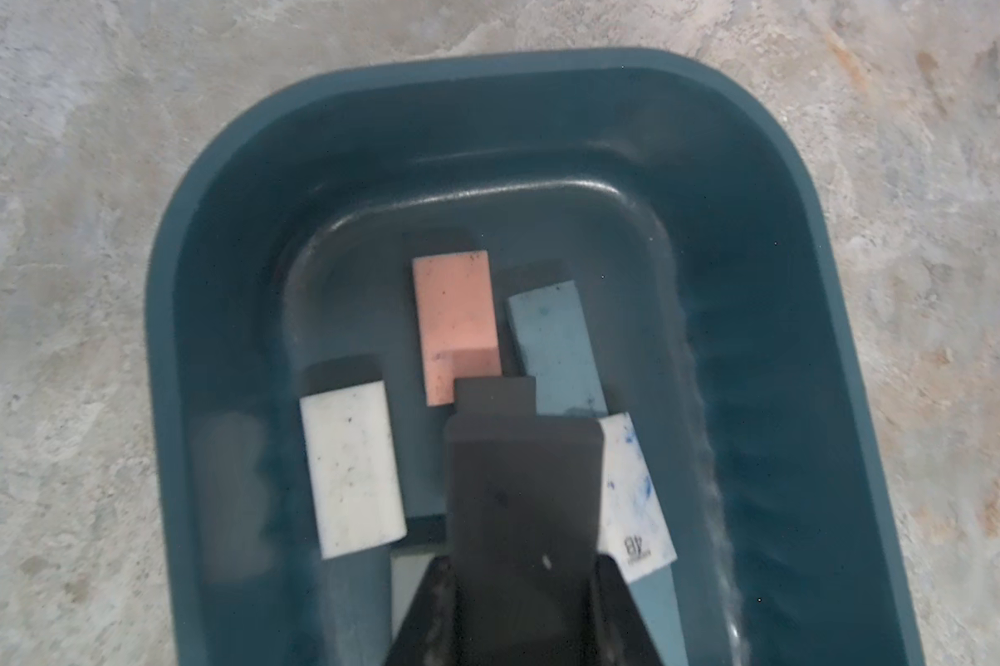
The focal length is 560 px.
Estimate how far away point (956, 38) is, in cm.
25.9
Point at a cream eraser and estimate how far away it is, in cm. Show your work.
Pixel: (344, 419)
Endpoints: (310, 476), (396, 463)
Size in the image = √((396 - 310)² + (476 - 463)²) = 87 px
Actual size ≈ 2.4 cm
Distance from the camera = focal length · actual size / size in the image = 560 · 2.4 / 87 = 15.4 cm
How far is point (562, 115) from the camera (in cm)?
16.5
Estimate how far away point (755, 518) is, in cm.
18.6
